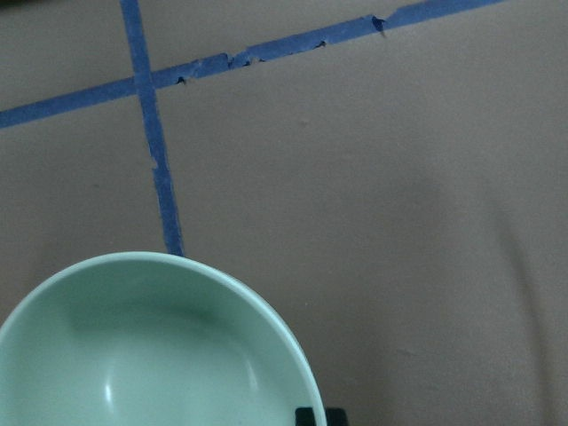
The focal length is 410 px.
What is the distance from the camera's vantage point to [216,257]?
0.21m

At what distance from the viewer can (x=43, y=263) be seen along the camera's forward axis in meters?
0.22

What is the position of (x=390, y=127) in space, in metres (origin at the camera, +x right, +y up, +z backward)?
(0.053, 0.042, -0.205)

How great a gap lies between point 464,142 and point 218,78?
0.13m

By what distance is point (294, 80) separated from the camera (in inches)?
8.33

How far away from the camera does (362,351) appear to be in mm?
202

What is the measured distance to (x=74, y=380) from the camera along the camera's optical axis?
18.8 cm

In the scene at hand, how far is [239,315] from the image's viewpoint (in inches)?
7.41

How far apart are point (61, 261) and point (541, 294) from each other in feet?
0.80

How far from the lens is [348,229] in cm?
20.5

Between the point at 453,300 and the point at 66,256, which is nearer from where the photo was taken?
the point at 453,300

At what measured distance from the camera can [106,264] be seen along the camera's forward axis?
17.5 cm

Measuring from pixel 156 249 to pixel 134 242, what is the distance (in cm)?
1.3

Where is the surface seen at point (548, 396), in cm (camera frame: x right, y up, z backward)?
(12.4, -8.7, -19.1)

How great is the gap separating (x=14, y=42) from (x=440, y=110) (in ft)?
0.78

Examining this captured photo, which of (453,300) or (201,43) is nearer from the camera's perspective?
(453,300)

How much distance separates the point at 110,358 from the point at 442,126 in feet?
0.64

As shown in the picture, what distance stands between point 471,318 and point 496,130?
0.09 m

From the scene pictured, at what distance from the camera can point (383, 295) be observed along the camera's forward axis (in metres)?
0.20

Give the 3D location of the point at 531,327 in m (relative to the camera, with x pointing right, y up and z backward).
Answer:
(0.116, -0.055, -0.193)
